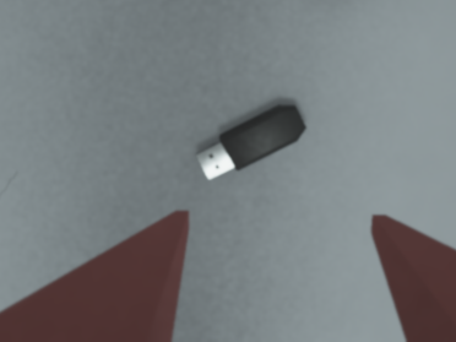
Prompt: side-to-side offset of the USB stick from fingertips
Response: left: 0.5 centimetres

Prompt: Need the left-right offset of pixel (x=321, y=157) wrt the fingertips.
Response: right: 2.4 centimetres

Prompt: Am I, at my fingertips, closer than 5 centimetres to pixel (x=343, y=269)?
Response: no

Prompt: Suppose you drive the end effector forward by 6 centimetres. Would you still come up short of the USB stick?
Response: yes

